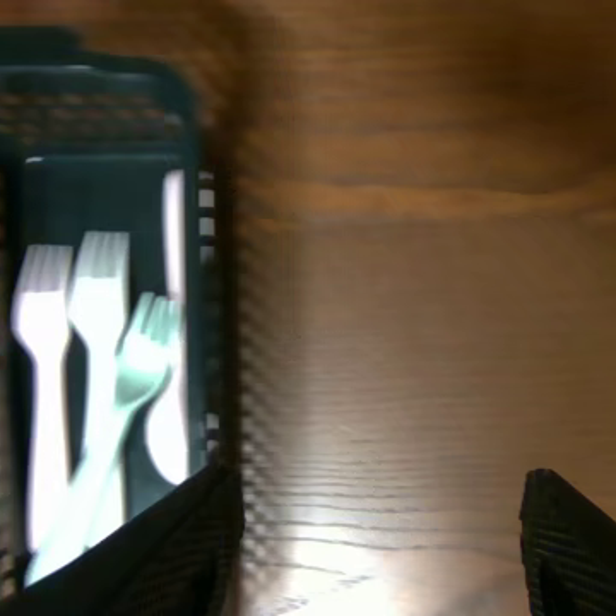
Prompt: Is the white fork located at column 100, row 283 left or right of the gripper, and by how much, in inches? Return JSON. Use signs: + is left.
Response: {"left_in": 5.4}

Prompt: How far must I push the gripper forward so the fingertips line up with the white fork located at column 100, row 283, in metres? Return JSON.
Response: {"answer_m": 0.176}

